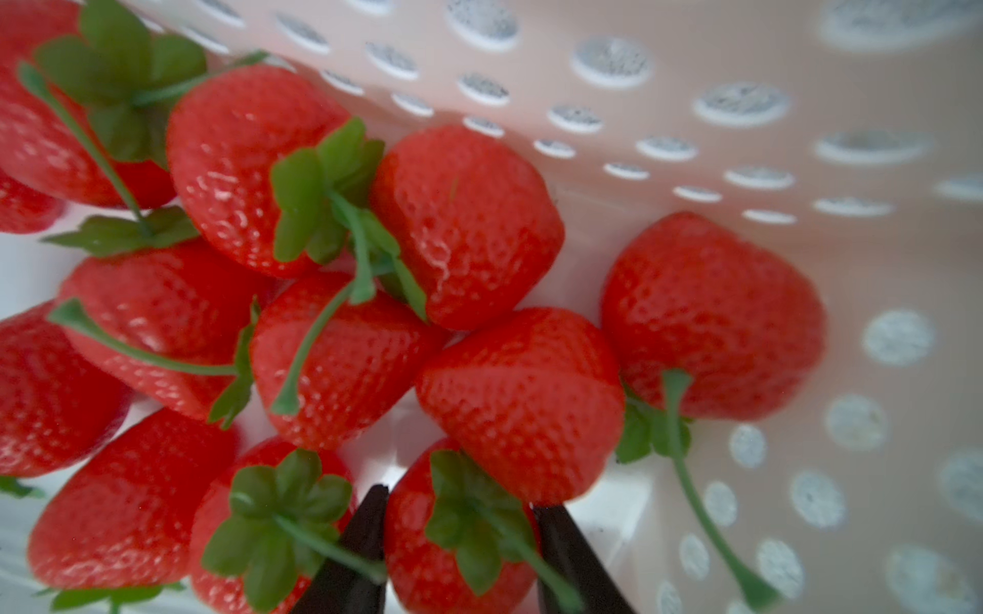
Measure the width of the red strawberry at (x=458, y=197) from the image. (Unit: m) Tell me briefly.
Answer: In reality, the red strawberry at (x=458, y=197) is 0.033 m wide.
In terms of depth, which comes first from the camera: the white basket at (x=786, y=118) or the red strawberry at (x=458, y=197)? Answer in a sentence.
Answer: Weighing the white basket at (x=786, y=118) against the red strawberry at (x=458, y=197) for camera distance, the nearer is the white basket.
